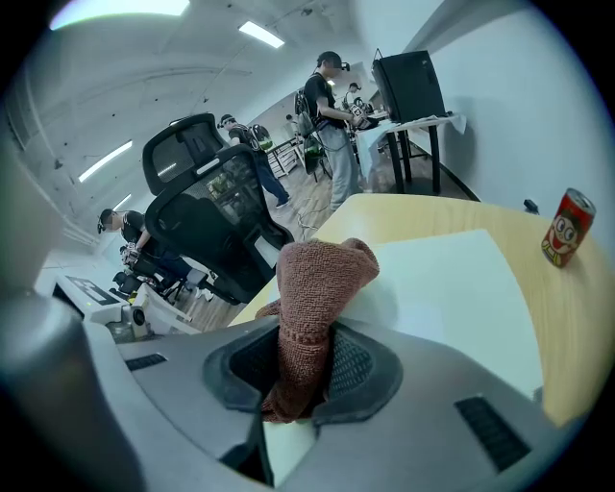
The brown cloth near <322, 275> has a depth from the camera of 0.078 m.
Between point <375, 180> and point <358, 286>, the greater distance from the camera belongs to point <375, 180>.
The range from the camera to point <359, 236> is 0.257 m.
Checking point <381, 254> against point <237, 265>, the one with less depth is point <381, 254>.
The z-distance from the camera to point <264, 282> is 0.683 m.
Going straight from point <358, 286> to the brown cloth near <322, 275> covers 0.029 m.
